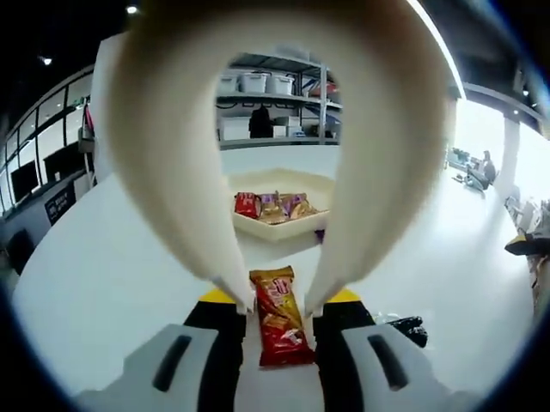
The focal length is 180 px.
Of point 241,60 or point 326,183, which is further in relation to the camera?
point 241,60

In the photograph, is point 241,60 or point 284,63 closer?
point 241,60

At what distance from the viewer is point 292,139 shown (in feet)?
7.239

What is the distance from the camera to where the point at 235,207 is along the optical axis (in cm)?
23.2

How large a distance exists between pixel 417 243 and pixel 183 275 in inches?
11.04

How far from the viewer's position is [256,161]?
0.593 meters

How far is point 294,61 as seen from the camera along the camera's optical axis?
180.4cm

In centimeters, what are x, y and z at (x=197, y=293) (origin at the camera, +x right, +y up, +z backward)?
(-6.9, -7.4, -13.0)

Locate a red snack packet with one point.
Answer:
(277,318)

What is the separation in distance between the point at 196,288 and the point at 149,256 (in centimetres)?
8.3

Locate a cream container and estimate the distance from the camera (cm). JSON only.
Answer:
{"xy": [277, 231], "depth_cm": 18.2}

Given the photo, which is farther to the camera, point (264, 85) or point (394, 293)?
point (264, 85)

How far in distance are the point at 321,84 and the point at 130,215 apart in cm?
254.4

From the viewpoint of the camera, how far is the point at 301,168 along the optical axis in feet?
1.665

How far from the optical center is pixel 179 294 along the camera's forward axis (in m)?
0.126

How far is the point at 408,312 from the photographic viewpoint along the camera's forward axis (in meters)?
0.104

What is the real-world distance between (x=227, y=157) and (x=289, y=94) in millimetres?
1721

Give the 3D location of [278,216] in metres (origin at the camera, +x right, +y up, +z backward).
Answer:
(-0.001, -0.012, -0.215)

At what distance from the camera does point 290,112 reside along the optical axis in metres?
2.610
